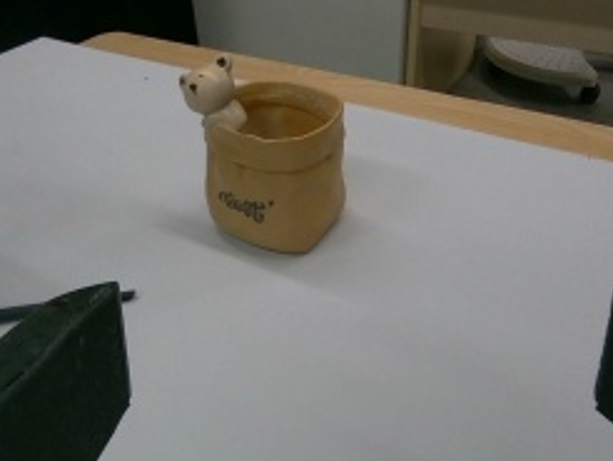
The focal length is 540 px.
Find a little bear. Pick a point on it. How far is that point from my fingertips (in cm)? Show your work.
Where the fingertips would meet: pixel (355, 302), depth ≈ 11.2 cm
Little bear: pixel (205, 83), depth ≈ 27.2 cm
Ahead = object depth - fingertip depth = 27.2 - 11.2 = 16.0 cm
Right of the fingertips ≈ -6.3 cm
Down from the fingertips ≈ -10.1 cm
Total distance = sqrt(ahead^2 + right^2 + down^2) = sqrt(16.0^2 + (-6.3)^2 + (-10.1)^2) = 19.9 cm
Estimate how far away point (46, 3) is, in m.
1.209
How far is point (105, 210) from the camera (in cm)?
36.4
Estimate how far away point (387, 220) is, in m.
0.342
